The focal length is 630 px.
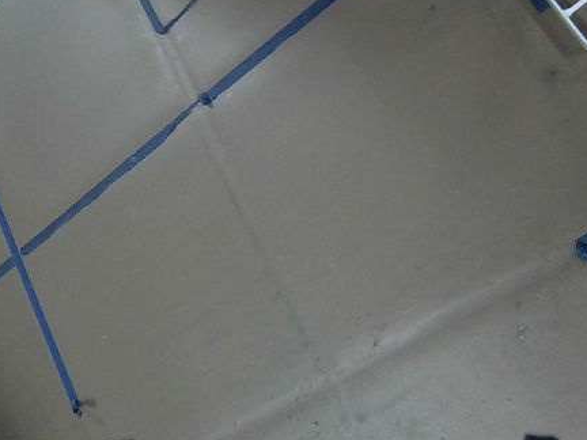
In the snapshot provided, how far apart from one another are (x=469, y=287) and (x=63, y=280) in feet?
1.19

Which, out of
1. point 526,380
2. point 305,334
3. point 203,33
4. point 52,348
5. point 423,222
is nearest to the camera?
point 526,380

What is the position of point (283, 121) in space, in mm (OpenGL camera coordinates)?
(-8, 74, -478)

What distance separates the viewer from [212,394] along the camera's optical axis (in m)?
0.50

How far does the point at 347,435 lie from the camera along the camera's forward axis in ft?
1.47

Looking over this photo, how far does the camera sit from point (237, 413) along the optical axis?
0.49 metres

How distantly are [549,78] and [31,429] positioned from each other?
53.1cm

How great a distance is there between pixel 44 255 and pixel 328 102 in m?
0.31

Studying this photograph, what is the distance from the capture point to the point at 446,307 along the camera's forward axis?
1.377 ft

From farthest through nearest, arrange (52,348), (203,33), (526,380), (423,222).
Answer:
(52,348), (203,33), (423,222), (526,380)

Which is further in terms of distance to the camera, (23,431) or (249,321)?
(23,431)

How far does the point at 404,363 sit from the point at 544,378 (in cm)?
8.8

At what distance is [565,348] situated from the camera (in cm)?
38.7

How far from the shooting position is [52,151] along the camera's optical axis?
0.58m

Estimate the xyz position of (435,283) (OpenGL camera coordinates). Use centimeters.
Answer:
(9.5, -4.2, -42.3)

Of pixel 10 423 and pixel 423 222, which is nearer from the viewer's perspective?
pixel 423 222

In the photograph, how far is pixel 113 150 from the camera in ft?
1.81

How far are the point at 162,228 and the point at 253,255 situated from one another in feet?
0.30

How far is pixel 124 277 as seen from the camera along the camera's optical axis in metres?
0.54

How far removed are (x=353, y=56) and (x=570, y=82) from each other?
145 mm

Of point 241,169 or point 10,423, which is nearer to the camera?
point 241,169

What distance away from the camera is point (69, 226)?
57.3cm

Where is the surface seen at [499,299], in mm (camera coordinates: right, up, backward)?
(131, -51, -405)
